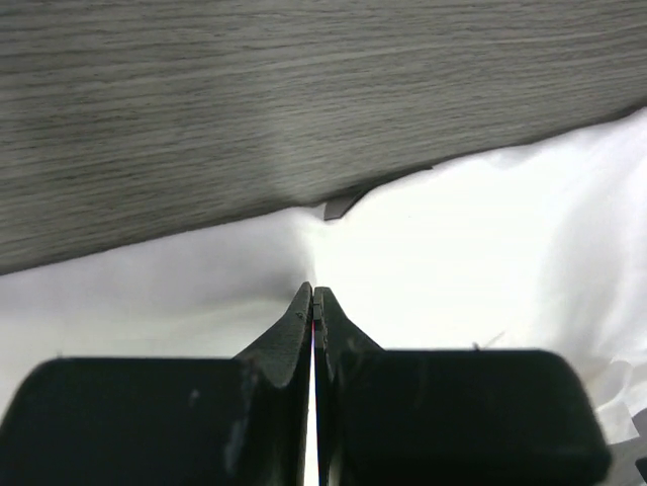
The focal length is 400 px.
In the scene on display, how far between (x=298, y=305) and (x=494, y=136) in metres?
0.127

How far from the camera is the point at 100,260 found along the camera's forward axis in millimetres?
128

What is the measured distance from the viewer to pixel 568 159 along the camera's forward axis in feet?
0.646

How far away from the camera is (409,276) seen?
184 mm

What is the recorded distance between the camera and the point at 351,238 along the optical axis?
16.4 centimetres

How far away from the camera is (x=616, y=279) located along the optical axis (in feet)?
0.828

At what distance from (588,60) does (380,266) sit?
0.146 m

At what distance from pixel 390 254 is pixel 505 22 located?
109mm

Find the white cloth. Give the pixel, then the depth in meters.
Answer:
[475, 254], 0.196 meters

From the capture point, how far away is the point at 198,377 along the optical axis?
3.3 centimetres

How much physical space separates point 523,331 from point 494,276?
0.166ft

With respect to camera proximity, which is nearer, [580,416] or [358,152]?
[580,416]

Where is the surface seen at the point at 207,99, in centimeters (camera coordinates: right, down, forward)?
(-3.8, -4.7, 12.8)

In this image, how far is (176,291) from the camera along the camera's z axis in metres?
0.141

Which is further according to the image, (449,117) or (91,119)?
(449,117)

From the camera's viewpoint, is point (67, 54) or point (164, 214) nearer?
point (67, 54)

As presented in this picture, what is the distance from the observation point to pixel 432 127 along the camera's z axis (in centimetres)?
16.7

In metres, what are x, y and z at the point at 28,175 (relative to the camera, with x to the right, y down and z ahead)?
(-0.086, -0.020, 0.115)
